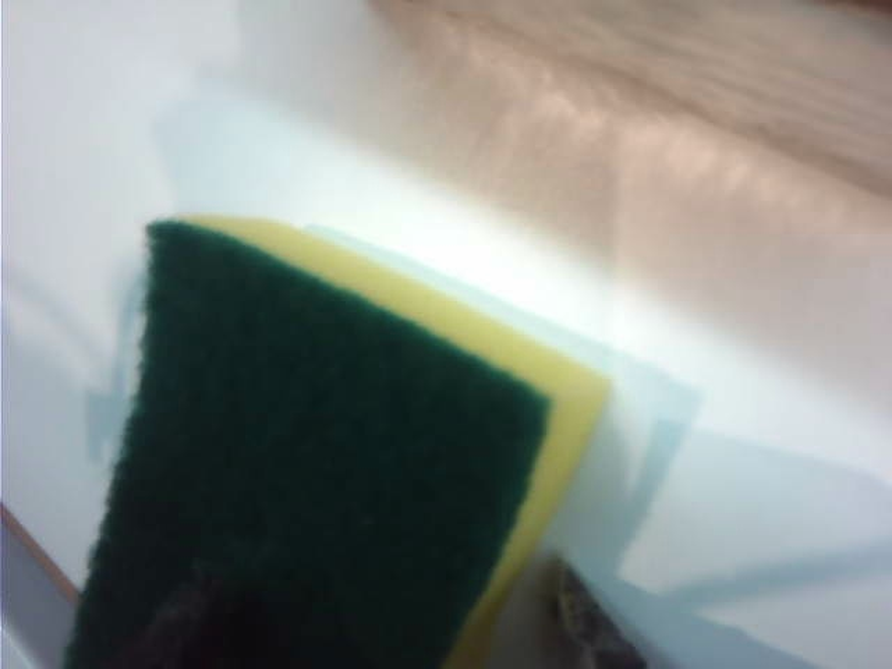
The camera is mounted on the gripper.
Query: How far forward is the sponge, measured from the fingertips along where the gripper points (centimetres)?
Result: 0.6 cm
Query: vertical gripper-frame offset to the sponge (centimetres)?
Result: up 2.0 cm
